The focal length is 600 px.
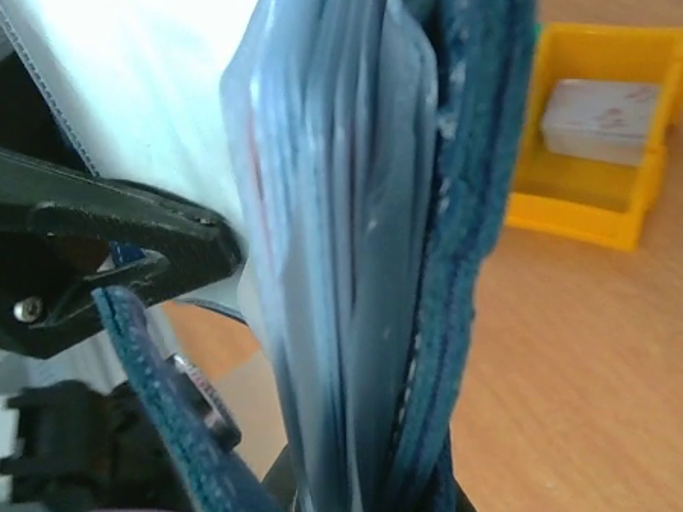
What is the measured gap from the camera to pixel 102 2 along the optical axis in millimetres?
115

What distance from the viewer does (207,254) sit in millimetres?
136

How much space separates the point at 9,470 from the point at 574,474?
1.277 feet

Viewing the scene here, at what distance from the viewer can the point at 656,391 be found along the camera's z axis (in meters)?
0.416

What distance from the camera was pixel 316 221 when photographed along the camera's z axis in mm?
62

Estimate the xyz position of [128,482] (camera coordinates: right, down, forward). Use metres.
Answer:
(-0.176, 0.187, 0.492)

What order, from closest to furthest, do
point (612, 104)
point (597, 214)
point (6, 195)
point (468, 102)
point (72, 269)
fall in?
1. point (468, 102)
2. point (6, 195)
3. point (72, 269)
4. point (597, 214)
5. point (612, 104)

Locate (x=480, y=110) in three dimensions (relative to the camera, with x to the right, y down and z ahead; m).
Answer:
(0.014, -0.015, 0.061)

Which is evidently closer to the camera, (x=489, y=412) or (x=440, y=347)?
(x=440, y=347)

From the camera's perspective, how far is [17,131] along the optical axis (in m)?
0.167

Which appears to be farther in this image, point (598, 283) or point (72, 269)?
point (598, 283)

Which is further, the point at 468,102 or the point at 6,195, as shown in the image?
the point at 6,195

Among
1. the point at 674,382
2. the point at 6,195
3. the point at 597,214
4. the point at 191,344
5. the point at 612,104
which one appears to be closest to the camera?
the point at 6,195

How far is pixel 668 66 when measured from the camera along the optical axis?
48.2cm

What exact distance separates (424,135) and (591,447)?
1.374 ft

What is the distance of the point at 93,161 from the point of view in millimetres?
149

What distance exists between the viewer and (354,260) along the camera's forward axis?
0.203ft

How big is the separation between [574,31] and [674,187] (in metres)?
0.157

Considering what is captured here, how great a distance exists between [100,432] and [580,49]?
0.507m

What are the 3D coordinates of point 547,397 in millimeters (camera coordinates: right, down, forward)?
(155, 106, 444)

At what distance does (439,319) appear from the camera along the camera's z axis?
2.45 inches

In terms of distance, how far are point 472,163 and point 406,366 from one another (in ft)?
0.074
